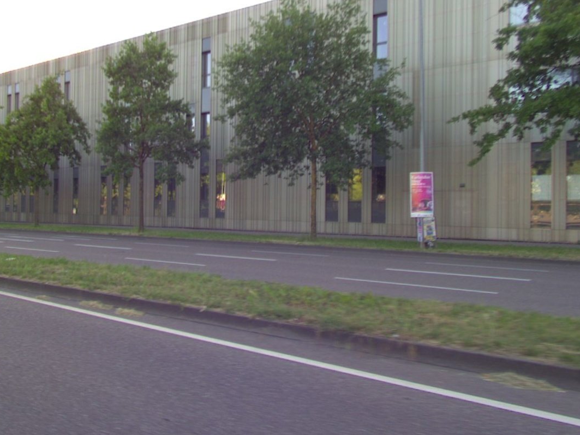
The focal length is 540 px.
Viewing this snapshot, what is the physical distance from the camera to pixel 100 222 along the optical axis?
131 feet

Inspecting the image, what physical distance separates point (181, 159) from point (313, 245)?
10761 mm

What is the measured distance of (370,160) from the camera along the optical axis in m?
24.2

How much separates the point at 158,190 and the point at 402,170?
17.4 meters

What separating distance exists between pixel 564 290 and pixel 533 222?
54.4 feet

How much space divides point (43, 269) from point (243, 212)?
2414 centimetres

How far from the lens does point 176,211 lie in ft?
118

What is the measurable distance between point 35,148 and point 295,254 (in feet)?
73.0

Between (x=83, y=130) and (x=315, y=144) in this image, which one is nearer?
(x=315, y=144)

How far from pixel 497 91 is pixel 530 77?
1.34 m

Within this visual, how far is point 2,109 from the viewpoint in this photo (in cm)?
4065

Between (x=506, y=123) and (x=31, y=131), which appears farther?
(x=31, y=131)

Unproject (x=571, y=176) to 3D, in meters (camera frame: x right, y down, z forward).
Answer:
(11.61, -1.72, 24.97)

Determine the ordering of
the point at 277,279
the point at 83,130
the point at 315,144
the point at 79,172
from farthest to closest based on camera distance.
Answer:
1. the point at 79,172
2. the point at 83,130
3. the point at 315,144
4. the point at 277,279

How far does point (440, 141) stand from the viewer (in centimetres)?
2738

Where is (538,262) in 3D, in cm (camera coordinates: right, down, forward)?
(731, 128, 1781)

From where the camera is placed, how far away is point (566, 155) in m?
24.9

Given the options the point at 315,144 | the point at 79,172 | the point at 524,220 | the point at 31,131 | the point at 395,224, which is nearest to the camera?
the point at 315,144

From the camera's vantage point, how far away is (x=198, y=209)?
115 feet

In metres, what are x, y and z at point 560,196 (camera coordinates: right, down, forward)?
(11.22, -0.88, 25.06)

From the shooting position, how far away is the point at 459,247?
21.6 metres

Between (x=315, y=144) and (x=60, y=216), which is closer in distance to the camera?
(x=315, y=144)

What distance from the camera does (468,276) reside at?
12.3 m
